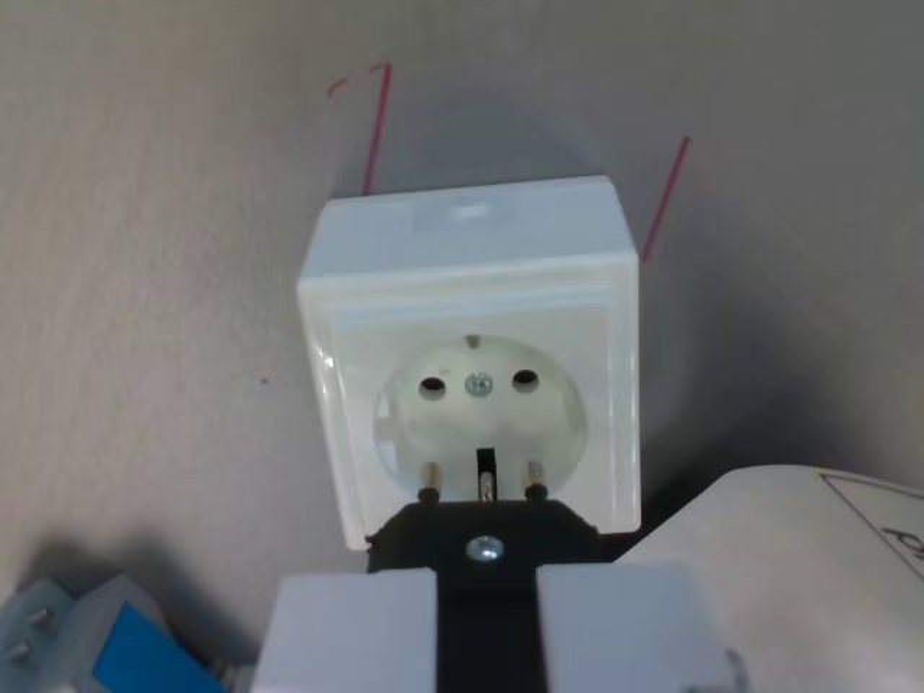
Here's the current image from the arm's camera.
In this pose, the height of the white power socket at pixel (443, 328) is 51 mm.
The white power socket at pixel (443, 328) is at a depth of 153 mm.
